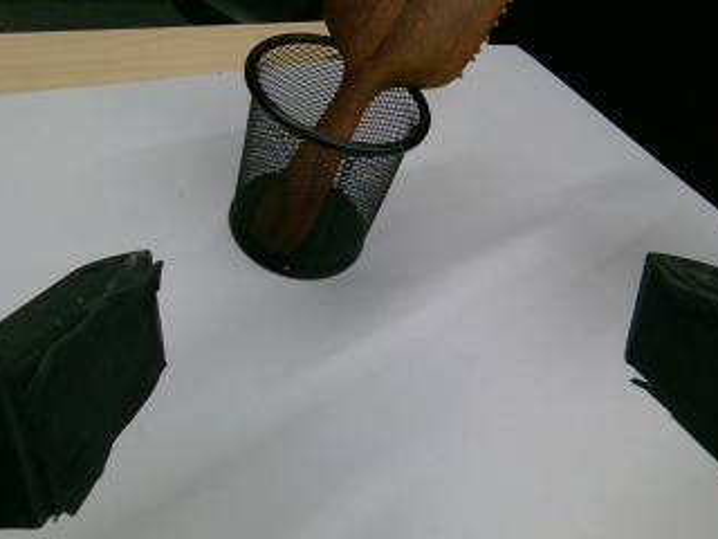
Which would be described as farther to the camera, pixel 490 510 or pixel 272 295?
pixel 272 295

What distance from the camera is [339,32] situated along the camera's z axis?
0.239m

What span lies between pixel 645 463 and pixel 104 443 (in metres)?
0.296

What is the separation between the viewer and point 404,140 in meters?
0.221

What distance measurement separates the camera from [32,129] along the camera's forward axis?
0.932 ft

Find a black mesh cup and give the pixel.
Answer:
(321, 169)

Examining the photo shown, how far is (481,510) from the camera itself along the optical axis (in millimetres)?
228

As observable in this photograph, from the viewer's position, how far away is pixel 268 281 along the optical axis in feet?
0.884

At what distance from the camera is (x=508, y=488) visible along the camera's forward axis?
0.784 ft

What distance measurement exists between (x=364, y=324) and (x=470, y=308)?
0.242ft

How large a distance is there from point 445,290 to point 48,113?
0.266m

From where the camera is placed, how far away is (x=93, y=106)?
31.0cm

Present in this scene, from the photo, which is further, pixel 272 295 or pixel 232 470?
pixel 272 295

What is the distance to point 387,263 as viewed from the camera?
304mm

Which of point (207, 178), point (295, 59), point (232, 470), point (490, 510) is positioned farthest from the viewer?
point (207, 178)

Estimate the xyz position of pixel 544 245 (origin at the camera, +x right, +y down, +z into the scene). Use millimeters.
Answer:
(140, -18, 366)

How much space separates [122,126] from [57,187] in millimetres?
64

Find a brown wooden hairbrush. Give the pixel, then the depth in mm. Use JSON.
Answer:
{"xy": [382, 55], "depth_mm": 236}

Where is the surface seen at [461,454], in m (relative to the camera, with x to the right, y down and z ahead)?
(0.051, 0.092, 0.242)
